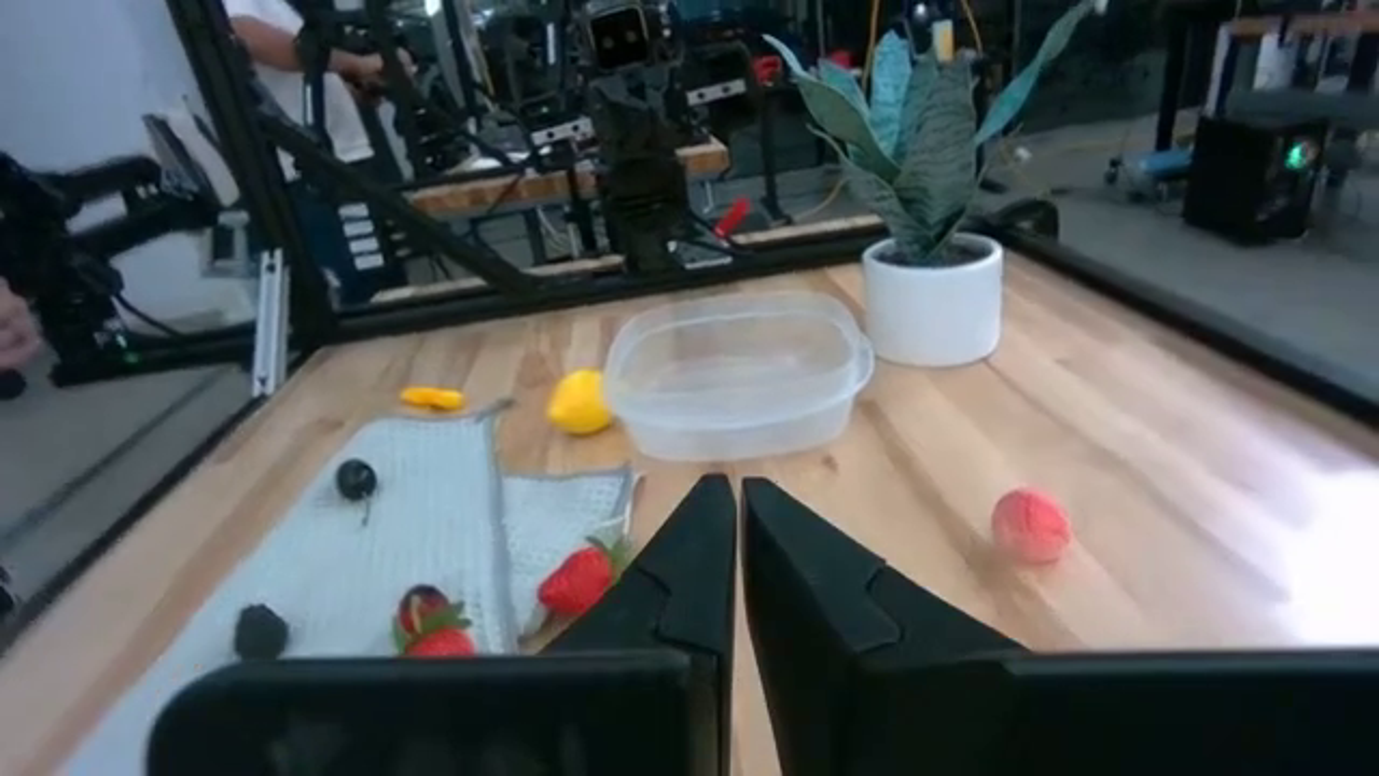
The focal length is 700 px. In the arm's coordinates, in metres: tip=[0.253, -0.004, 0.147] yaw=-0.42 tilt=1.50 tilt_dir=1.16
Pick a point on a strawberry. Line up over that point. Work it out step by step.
Strawberry: pixel (582, 580)
Going straight down, the gripper lands: below the image
Gap right in the image ≈ -0.075 m
Gap up in the image ≈ 0.151 m
Image right, in the arm's axes = (cos(yaw), sin(yaw)) = (cos(-0.42), sin(-0.42)) = (0.913, -0.408)
Image up, in the arm's axes = (-sin(yaw), cos(yaw)) = (0.408, 0.913)
Move = gap right × image right + gap up × image up = -0.075 × (0.913, -0.408) + 0.151 × (0.408, 0.913) = (-0.007, 0.168) m
Goal = tip + move = (0.253, -0.004) + (-0.007, 0.168) = (0.246, 0.164) m
Distance to move = √((-0.007)² + 0.168²) = 0.168 m
Lined up to begin with (within 0.02 m)? 0.168 ≥ 0.02, so no
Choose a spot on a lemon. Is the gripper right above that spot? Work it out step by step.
Lemon: pixel (576, 410)
Going straight down, the gripper lands: below the image
Gap right in the image ≈ -0.102 m
Gap up in the image ≈ 0.317 m
Image right, in the arm's axes = (cos(yaw), sin(yaw)) = (cos(-0.42), sin(-0.42)) = (0.913, -0.408)
Image up, in the arm's axes = (-sin(yaw), cos(yaw)) = (0.408, 0.913)
Move = gap right × image right + gap up × image up = -0.102 × (0.913, -0.408) + 0.317 × (0.408, 0.913) = (0.036, 0.331) m
Goal = tip + move = (0.253, -0.004) + (0.036, 0.331) = (0.289, 0.327) m
Distance to move = √(0.036² + 0.331²) = 0.333 m
Lined up (within 0.02 m)? 0.333 ≥ 0.02, so no
